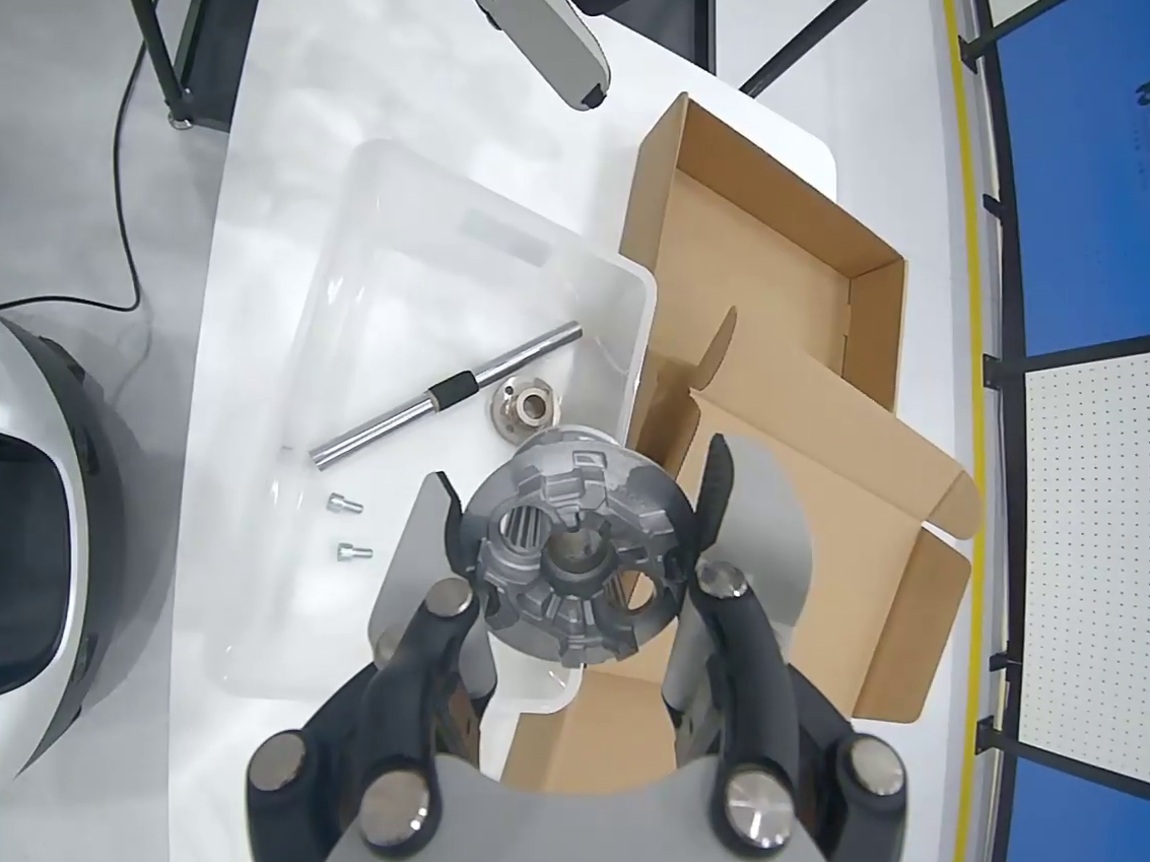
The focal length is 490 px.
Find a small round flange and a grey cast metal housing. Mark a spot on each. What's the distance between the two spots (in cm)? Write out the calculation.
Small round flange: pixel (522, 404), depth ~ 37.5 cm
Grey cast metal housing: pixel (572, 550), depth ~ 11.4 cm
Difference across the image ~ 7.4 cm
Depth difference = 37.5 - 11.4 = 26.1 cm
Straight-line distance = sqrt(difference across the image**2 + depth difference**2) = sqrt(7.4**2 + 26.1**2) = 27.1 cm
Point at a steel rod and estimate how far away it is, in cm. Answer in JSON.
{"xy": [446, 393], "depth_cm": 36.3}
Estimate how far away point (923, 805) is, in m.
1.588
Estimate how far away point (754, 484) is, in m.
0.102
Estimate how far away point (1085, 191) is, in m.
1.551
